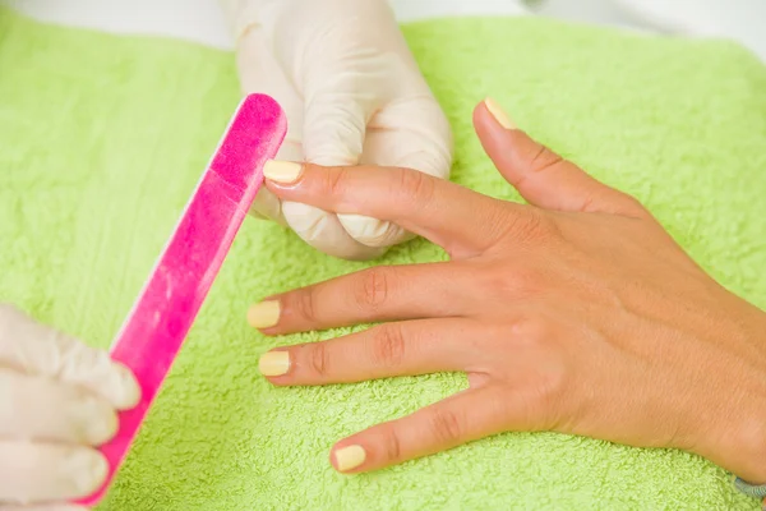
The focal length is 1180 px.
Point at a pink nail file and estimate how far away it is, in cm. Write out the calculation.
Pixel: (192, 263)
Edge pixels: (81, 501), (268, 99)
Span in pixels = √((268 - 81)² + (501 - 99)²) = 443 px
Real span ≈ 16.2 cm
Depth = focal length · real span / span in pixels = 1180 · 16.2 / 443 = 43.2 cm
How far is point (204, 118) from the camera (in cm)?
56.1
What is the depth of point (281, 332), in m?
0.491
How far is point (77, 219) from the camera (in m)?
0.524
